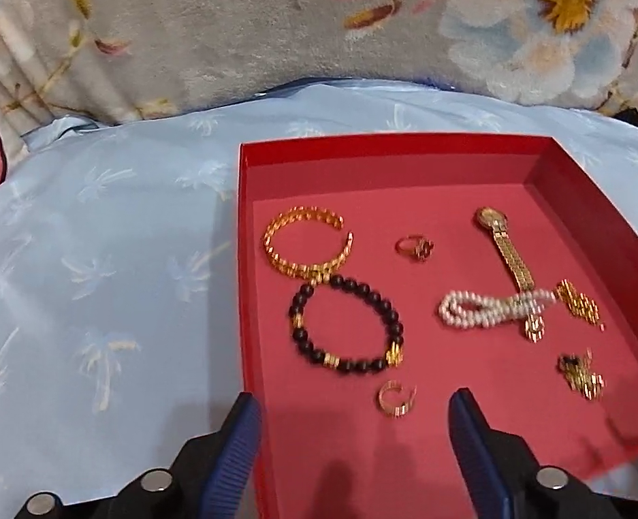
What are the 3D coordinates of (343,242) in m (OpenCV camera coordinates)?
(0.016, -0.011, 0.268)

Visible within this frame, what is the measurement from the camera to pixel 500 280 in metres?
0.247

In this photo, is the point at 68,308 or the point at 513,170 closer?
the point at 68,308

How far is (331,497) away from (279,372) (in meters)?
0.068

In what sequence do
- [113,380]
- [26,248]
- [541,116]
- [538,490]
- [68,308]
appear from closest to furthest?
1. [538,490]
2. [113,380]
3. [68,308]
4. [26,248]
5. [541,116]

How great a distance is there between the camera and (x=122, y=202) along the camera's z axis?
0.296 meters

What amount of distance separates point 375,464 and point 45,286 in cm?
23.8

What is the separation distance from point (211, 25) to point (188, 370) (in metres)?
0.317

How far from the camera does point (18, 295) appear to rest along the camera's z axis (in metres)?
0.237

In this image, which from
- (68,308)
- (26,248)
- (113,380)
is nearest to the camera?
(113,380)

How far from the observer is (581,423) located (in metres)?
0.178

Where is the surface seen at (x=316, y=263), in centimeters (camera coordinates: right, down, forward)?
(-0.2, 0.3, 25.5)

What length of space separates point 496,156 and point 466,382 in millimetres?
187

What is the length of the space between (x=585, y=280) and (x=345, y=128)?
0.227 metres

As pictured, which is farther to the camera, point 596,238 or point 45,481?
point 596,238

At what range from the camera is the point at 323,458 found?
0.173 m

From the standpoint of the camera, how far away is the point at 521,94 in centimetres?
40.7

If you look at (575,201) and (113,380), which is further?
(575,201)

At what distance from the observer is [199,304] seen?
0.779 ft

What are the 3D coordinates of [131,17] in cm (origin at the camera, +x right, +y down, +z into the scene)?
(-18.5, -23.5, 32.6)

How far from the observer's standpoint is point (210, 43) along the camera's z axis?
36.3 centimetres

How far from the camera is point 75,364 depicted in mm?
205

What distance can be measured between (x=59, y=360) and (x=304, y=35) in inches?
13.56
